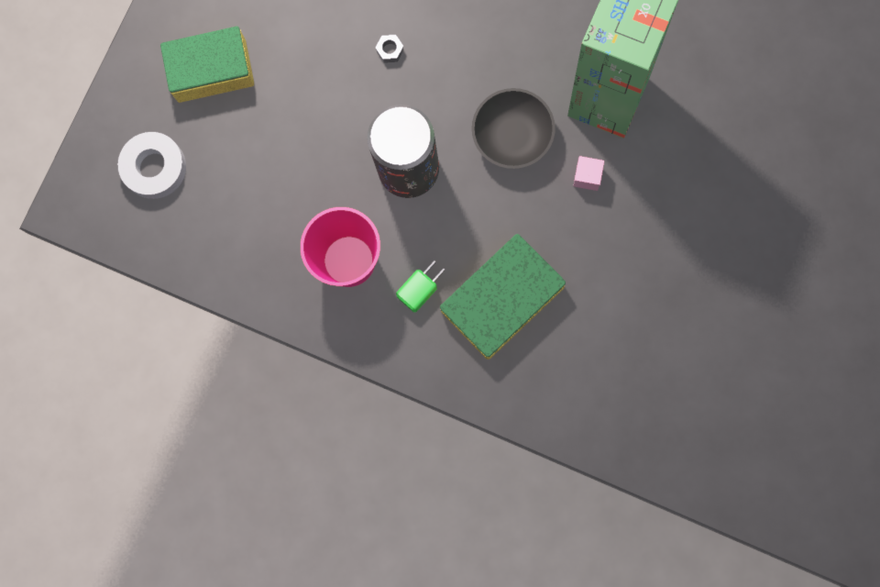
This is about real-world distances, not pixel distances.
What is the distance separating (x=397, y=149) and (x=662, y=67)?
1.074 feet

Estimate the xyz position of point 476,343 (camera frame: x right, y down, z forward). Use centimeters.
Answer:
(3.7, 5.1, 126.1)

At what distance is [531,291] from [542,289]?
0.011 m

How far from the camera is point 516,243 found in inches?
50.26

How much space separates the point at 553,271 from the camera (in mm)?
1270

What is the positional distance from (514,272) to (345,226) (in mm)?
183

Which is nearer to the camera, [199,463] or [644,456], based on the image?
[644,456]

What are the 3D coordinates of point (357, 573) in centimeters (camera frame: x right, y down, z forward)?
(-13.5, 46.2, 202.6)

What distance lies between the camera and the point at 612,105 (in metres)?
1.233

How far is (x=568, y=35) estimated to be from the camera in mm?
1339

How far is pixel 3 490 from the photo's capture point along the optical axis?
2.074 metres

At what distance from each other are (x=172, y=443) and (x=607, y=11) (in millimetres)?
1240

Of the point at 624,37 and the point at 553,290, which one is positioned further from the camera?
the point at 553,290

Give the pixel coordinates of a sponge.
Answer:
(207,64)

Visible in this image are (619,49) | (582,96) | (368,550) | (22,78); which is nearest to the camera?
(619,49)

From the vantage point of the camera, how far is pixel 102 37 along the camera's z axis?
2.203 m

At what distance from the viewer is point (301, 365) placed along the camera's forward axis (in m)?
2.088

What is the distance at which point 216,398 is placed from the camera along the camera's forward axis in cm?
208.5
